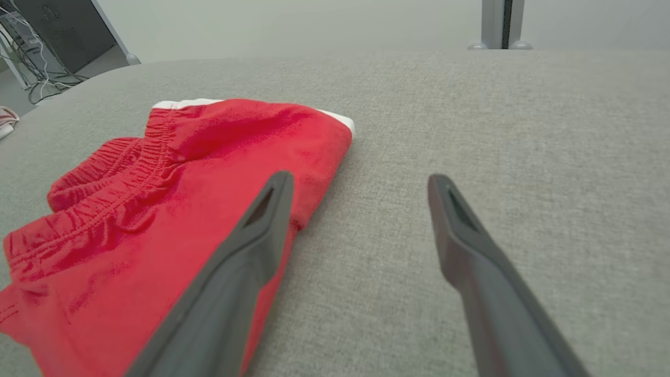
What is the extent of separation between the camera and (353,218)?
7.30 inches

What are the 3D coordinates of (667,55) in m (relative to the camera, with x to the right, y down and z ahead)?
(0.262, -0.104, 0.235)

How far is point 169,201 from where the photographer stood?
19.7 cm

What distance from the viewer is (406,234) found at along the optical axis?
170 millimetres

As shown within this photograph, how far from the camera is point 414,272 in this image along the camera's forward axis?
15.5 centimetres

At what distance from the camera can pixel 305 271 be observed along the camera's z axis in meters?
0.171

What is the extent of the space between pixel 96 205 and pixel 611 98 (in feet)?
1.045

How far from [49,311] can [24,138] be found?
354 millimetres

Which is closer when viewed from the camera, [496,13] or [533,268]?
[533,268]

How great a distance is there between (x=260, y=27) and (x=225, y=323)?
0.777m

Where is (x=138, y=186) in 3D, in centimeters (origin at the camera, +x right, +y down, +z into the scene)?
(-10.9, -0.1, 19.8)

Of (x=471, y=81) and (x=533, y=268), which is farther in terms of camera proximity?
(x=471, y=81)

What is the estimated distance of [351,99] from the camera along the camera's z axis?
279mm

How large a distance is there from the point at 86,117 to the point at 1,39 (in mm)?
1782

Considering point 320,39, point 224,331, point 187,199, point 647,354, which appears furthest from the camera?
point 320,39

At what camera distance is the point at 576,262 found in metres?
0.138

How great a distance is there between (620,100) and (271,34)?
67.8 centimetres

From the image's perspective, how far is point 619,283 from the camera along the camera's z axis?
12.8 centimetres

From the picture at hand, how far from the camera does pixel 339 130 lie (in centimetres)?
20.3

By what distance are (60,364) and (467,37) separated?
2.069ft

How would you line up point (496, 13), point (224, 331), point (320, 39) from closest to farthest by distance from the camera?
point (224, 331) → point (496, 13) → point (320, 39)

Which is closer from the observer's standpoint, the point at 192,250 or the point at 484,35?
the point at 192,250

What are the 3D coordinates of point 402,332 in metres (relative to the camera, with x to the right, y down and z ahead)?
(0.027, 0.057, 0.139)
